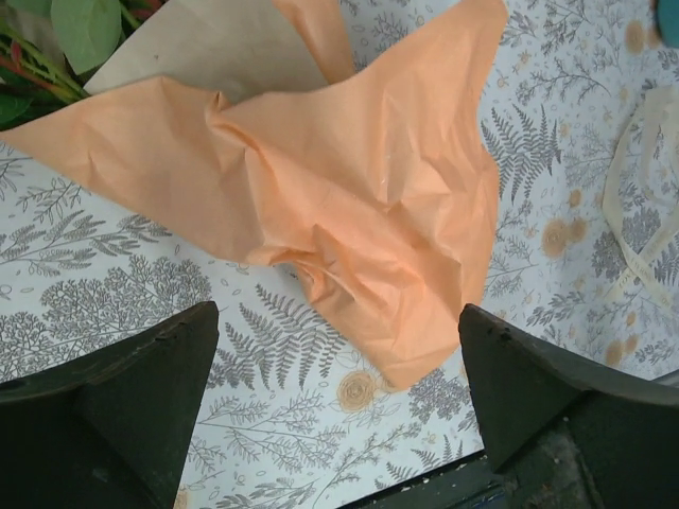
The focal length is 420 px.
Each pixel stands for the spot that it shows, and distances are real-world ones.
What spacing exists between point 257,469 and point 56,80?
1.027ft

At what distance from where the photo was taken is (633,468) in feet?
0.20

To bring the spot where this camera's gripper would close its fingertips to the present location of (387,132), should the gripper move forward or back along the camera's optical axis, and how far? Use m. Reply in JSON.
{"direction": "forward", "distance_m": 0.071}

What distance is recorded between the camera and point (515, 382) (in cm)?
10.0

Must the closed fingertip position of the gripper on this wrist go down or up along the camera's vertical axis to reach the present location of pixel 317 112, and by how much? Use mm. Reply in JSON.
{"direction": "up", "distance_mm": 90}

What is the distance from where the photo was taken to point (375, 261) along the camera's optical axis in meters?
0.30

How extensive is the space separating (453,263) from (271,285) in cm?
14.0

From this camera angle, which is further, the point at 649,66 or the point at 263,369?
the point at 649,66

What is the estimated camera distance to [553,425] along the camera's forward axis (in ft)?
0.27

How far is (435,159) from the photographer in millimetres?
243

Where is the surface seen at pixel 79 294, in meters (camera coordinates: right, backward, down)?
(-0.172, -0.269, 0.024)

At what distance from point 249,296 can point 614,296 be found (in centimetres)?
49.2

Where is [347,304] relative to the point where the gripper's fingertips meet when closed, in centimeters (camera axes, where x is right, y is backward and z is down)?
(0.6, -14.1, 1.3)

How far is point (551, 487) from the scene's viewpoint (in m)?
0.08

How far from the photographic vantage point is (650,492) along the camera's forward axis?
2.39 inches

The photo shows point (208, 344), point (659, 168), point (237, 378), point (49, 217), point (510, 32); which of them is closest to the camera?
point (208, 344)

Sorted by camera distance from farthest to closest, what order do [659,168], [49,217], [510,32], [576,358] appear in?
[659,168], [510,32], [49,217], [576,358]

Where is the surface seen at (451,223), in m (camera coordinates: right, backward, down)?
(0.071, -0.266, -0.023)

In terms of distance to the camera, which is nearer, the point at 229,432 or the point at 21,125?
the point at 21,125

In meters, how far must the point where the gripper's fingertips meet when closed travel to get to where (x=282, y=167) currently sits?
0.13

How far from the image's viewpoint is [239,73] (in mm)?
225

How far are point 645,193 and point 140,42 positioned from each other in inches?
24.10

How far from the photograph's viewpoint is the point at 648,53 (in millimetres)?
509

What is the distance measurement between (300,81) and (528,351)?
181mm

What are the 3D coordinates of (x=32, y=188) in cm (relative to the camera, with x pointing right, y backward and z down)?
(-18.9, -25.0, -4.3)

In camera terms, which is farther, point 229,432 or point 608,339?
point 608,339

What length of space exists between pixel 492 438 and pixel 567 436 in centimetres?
4.1
